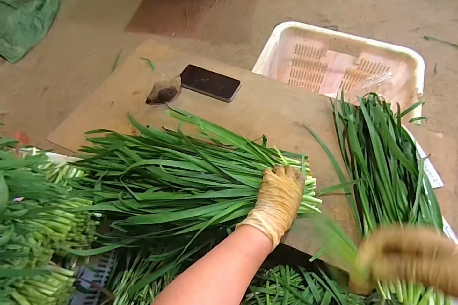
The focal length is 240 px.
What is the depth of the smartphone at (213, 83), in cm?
62.8
